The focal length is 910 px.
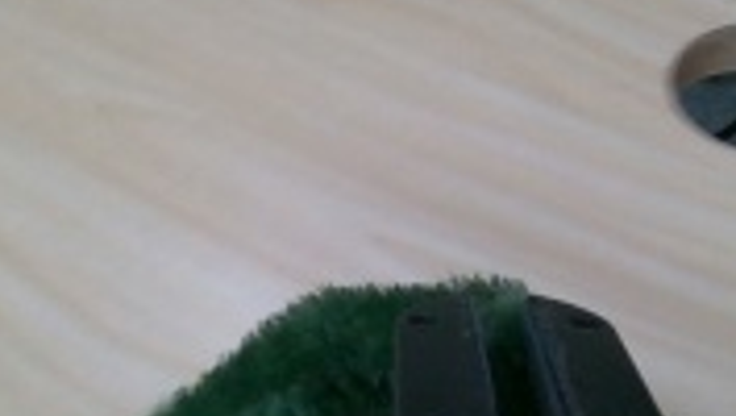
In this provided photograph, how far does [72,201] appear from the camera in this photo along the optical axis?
0.818 ft

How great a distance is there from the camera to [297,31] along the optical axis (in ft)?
0.915

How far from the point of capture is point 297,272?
0.731 feet

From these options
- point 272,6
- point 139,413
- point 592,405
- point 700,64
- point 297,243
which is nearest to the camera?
point 592,405

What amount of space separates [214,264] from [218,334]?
0.070 ft

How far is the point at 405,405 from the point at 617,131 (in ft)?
0.568

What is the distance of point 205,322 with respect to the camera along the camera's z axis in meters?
0.217

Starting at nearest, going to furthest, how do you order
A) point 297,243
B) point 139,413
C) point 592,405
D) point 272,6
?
point 592,405
point 139,413
point 297,243
point 272,6

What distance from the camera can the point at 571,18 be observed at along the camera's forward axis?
265 mm

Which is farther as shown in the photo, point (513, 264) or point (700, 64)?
point (700, 64)

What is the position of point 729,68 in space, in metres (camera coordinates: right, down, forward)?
(0.102, -0.039, 0.256)

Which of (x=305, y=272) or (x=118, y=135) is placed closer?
(x=305, y=272)

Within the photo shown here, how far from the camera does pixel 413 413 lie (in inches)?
3.05

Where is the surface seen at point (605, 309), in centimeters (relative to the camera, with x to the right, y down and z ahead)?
(5.4, 2.3, 20.3)

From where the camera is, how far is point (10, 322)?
226 mm

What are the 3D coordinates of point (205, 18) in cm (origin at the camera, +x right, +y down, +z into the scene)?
(-5.0, -5.8, 29.0)

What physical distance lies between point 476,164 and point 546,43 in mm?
49

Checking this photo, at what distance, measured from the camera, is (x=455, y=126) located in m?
0.245

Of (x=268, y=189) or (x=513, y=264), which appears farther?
(x=268, y=189)

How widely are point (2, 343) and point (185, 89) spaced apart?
9.0 cm

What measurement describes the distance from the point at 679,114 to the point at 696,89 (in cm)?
1.8

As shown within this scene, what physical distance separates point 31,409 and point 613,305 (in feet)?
0.449

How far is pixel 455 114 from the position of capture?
248 millimetres
